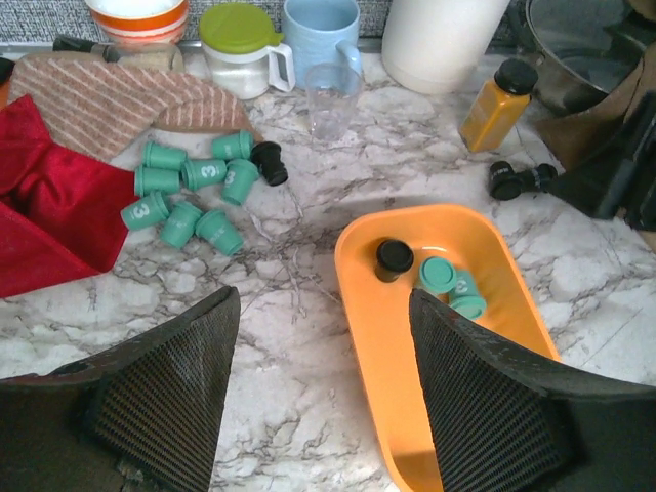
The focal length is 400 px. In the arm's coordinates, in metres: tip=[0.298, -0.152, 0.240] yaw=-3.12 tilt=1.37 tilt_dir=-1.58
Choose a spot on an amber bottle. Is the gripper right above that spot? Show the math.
Amber bottle: at (502, 101)
Spot straight below the gripper: (292, 391)
Gap right in the picture ≈ 0.215 m
Gap up in the picture ≈ 0.289 m
Picture right, in the arm's axes = (cos(yaw), sin(yaw)) = (cos(-3.12), sin(-3.12)) = (-1.000, -0.022)
Picture up, in the arm's axes = (-sin(yaw), cos(yaw)) = (0.022, -1.000)
Move = gap right * picture right + gap up * picture up = 0.215 * (-1.000, -0.022) + 0.289 * (0.022, -1.000) = (-0.209, -0.294) m
New position = tip + move = (0.298, -0.152) + (-0.209, -0.294) = (0.089, -0.446) m
Length of the move = sqrt((-0.209)^2 + (-0.294)^2) = 0.361 m
Lined up (within 0.02 m)? 0.361 >= 0.02, so no
